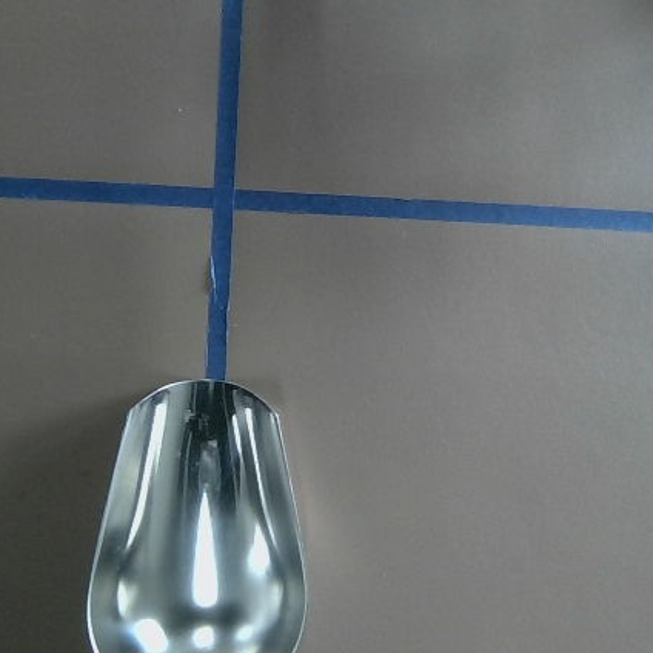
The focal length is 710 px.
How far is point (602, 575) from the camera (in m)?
0.370
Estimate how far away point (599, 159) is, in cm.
35.9
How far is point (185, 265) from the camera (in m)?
0.350
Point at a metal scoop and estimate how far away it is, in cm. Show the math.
Pixel: (196, 589)
Edges: (96, 551), (301, 551)
Size in the image = 301 - 96 = 205 px
Physical size ~ 9.4 cm
Distance = focal length * physical size / size in the image = 710 * 9.4 / 205 = 32.6 cm
